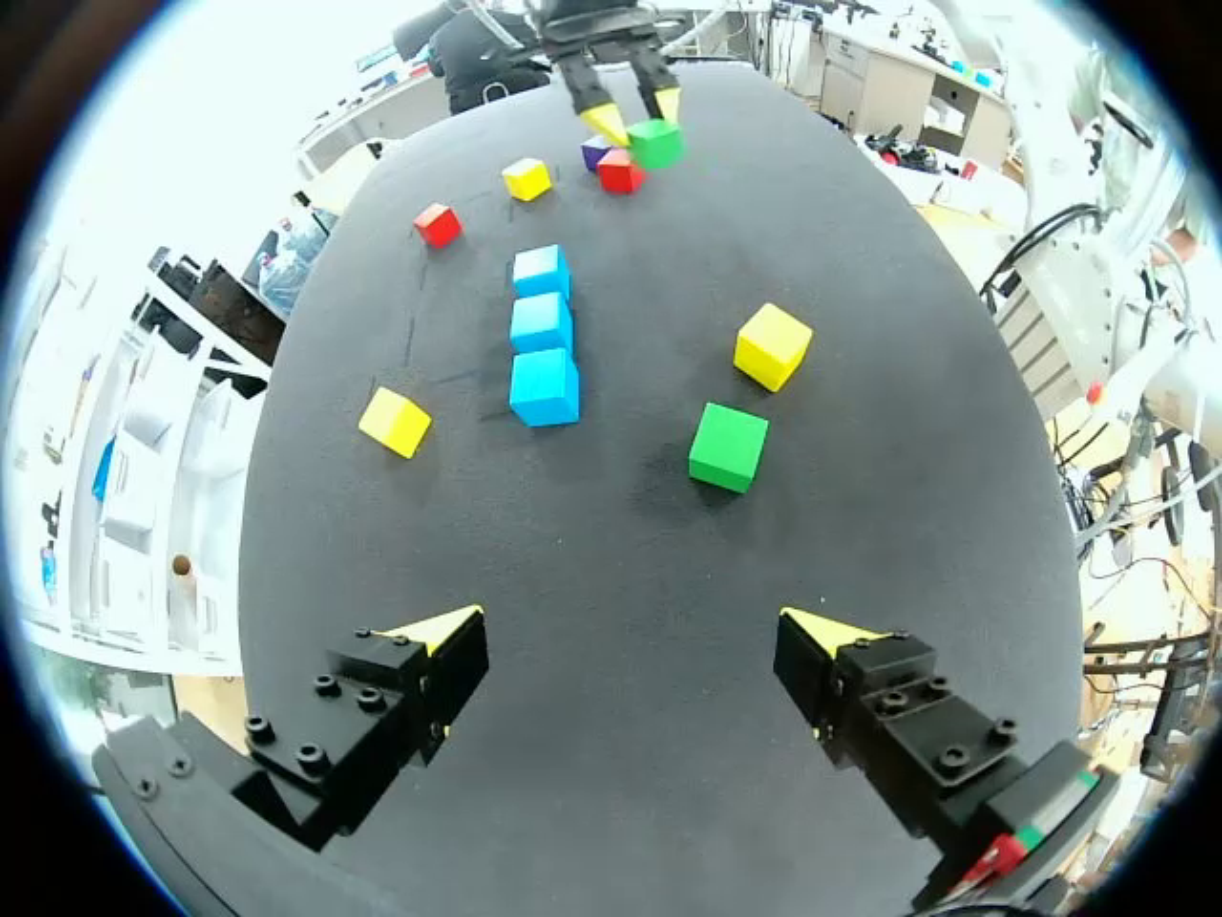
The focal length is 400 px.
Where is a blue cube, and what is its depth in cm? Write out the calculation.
Position in the image: (545, 386)
Endpoints: (541, 353), (546, 425)
Size in the image = √((546 - 541)² + (425 - 353)²) = 72 px
True size ≈ 3.9 cm
Depth = focal length · true size / size in the image = 400 · 3.9 / 72 = 21.7 cm
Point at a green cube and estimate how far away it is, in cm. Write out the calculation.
Position in the image: (728, 444)
Endpoints: (696, 438), (758, 457)
Size in the image = √((758 - 696)² + (457 - 438)²) = 65 px
True size ≈ 2.9 cm
Depth = focal length · true size / size in the image = 400 · 2.9 / 65 = 17.8 cm
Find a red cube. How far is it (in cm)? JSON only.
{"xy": [440, 224], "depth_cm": 28.3}
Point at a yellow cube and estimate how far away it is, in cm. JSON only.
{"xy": [774, 342], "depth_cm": 18.8}
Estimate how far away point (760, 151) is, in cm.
29.8
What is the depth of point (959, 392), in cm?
19.5
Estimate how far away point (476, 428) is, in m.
0.230
